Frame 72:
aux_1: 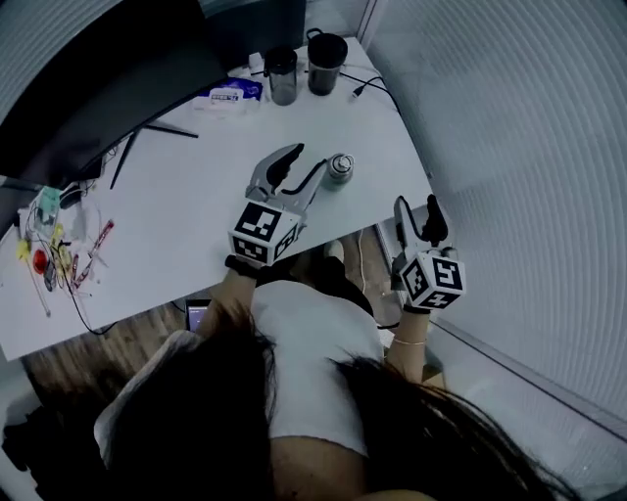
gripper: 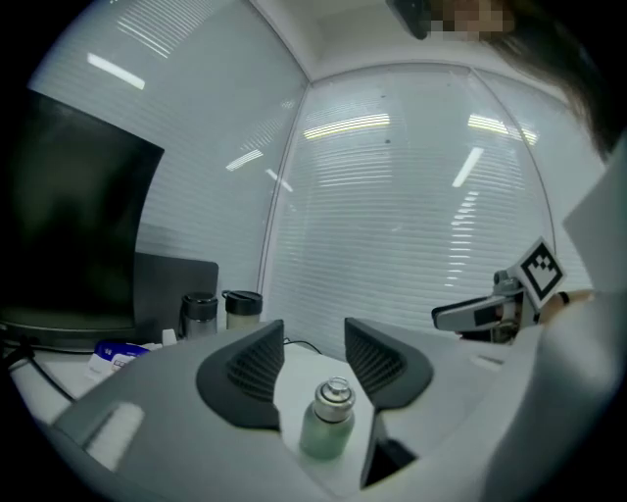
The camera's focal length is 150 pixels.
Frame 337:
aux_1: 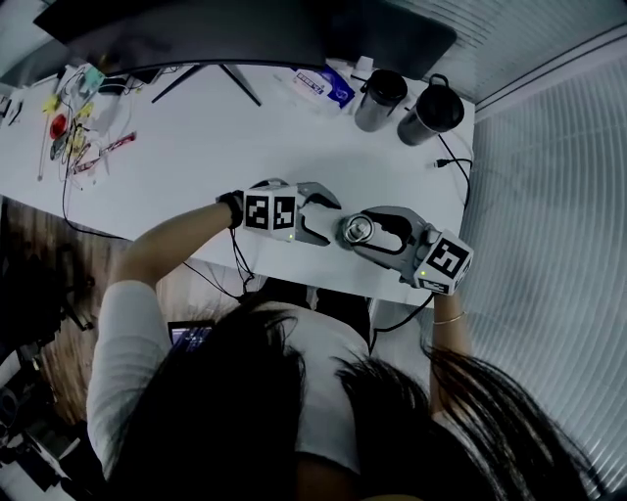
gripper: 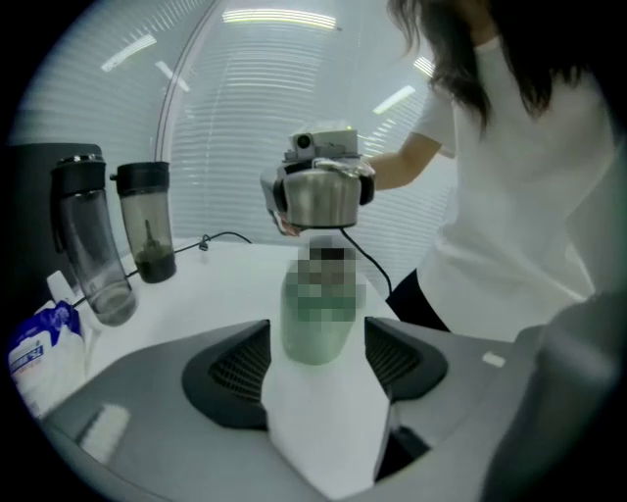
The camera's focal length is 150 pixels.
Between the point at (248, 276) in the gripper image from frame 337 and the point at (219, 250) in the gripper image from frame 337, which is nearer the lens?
The point at (248, 276) in the gripper image from frame 337.
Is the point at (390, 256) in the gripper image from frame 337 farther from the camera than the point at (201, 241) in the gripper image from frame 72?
Yes.
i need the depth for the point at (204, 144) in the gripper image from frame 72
14.0 inches.
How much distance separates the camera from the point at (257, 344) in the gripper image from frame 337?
2.8 inches.
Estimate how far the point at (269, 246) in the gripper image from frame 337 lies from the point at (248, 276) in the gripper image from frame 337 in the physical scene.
6.2 inches.
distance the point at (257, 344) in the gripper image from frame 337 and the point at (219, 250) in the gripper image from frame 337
13.4 inches.
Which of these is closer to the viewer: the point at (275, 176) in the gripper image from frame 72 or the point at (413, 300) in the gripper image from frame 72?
The point at (413, 300) in the gripper image from frame 72.
